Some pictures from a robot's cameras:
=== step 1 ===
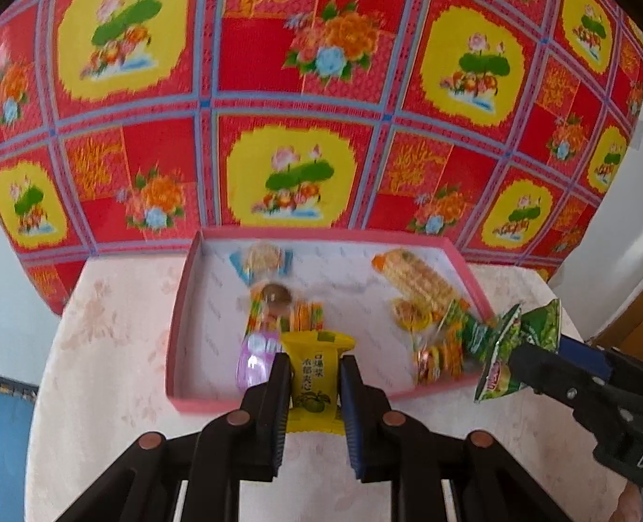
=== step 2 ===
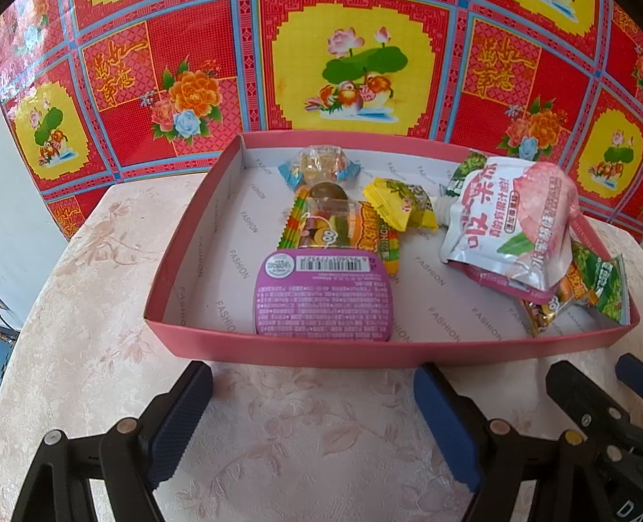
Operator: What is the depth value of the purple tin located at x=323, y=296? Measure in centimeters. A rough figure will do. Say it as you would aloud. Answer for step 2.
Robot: twelve centimetres
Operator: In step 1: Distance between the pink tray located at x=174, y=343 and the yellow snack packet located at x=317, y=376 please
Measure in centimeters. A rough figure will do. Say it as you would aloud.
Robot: thirteen centimetres
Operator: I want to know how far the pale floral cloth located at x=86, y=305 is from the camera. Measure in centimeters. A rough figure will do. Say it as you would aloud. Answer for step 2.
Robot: thirteen centimetres
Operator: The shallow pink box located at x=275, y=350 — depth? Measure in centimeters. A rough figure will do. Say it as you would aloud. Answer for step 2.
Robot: ten centimetres
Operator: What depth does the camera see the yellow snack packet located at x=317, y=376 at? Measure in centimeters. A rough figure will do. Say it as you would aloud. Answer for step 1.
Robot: eleven centimetres
